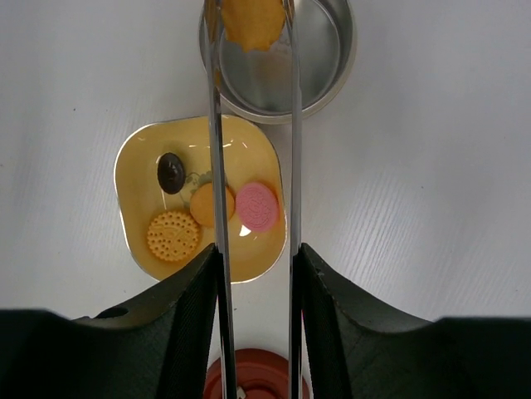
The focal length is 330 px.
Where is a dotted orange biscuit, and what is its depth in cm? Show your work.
Position in the image: (174, 234)
Endpoints: (147, 236), (199, 236)
Span in the image = 199 - 147 = 52 px
Actual span ≈ 4.7 cm
Depth = focal length * actual span / span in the image = 330 * 4.7 / 52 = 29.8 cm
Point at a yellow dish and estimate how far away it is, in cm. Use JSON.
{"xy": [251, 161], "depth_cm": 28.6}
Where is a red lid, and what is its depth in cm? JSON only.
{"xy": [262, 371], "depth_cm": 32.2}
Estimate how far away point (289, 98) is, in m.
0.274
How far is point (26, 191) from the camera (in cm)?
32.5
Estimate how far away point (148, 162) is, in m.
0.290
